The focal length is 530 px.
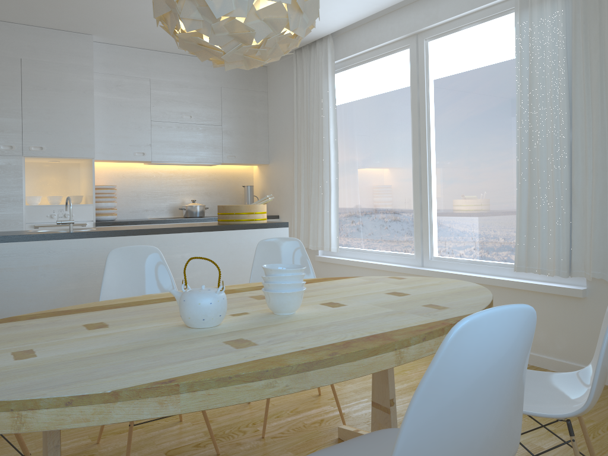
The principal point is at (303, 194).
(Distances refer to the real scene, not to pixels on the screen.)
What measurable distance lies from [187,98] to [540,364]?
4.16 metres

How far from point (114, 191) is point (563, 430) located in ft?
14.5

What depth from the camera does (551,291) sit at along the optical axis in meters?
3.27

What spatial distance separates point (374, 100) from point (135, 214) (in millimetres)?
2830

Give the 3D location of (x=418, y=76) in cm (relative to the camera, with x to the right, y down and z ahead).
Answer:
(94, -98, 434)

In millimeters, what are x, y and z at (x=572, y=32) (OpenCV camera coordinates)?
(1598, -966, 3126)

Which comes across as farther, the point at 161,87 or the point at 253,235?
the point at 161,87

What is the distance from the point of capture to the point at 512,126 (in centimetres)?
365

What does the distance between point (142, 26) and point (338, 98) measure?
1.95 metres

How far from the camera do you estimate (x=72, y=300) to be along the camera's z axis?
3.09 meters

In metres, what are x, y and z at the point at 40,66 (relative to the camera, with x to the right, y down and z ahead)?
(-2.34, -1.14, 4.66)

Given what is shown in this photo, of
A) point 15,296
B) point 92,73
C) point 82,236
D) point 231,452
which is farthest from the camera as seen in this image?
point 92,73

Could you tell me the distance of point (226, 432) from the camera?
8.29 ft

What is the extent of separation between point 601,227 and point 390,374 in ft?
5.48

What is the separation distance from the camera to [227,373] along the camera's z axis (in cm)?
117

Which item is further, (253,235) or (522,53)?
(253,235)

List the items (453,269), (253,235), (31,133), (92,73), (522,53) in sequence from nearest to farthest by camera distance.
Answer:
(522,53) → (253,235) → (453,269) → (31,133) → (92,73)

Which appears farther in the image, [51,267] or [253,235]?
[253,235]

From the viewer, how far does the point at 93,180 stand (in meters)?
4.91

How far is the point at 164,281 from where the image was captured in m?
2.65

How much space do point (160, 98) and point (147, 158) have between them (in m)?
0.65

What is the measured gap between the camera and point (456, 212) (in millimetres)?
4053

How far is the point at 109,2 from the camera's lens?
4129 mm
